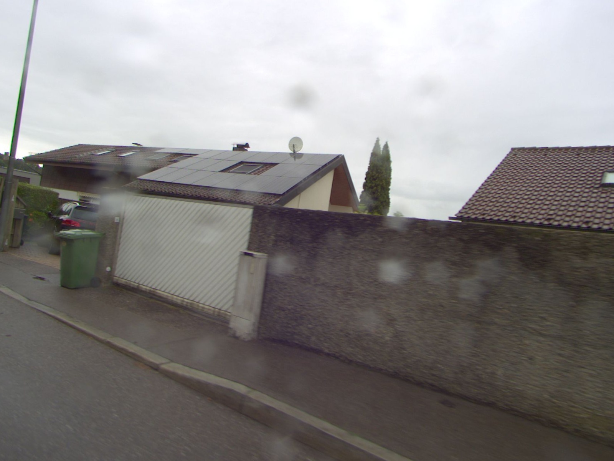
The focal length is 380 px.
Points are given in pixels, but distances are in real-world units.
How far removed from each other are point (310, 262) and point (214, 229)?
2.18m

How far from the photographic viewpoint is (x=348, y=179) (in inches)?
766

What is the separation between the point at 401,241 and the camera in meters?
4.38

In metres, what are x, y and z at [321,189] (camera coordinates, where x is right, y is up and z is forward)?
(0.65, 1.82, 17.63)

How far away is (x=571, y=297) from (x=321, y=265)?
2.61m

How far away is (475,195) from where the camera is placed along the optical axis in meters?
13.0

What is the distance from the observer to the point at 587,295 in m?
3.45

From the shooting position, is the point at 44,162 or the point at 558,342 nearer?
the point at 558,342

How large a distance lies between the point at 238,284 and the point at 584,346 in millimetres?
4110

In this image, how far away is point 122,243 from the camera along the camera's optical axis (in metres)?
7.57

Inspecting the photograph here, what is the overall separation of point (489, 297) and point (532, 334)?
48 cm

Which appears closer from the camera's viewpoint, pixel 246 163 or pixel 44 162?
pixel 246 163

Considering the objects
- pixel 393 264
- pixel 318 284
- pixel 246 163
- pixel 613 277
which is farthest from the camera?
pixel 246 163

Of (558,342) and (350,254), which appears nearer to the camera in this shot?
(558,342)

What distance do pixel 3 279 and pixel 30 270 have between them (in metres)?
1.22

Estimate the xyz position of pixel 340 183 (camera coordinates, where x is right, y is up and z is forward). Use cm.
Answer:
(174, 232, 1985)

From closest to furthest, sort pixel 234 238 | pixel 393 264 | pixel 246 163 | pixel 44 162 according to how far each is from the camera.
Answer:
1. pixel 393 264
2. pixel 234 238
3. pixel 246 163
4. pixel 44 162

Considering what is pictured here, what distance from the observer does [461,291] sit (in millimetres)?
3983

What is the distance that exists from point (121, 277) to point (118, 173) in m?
16.6

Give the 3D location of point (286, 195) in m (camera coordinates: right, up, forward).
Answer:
(-0.75, 1.23, 13.96)

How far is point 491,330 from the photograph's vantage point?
3782 millimetres

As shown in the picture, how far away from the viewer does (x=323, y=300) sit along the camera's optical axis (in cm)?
477

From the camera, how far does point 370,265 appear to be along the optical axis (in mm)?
4548
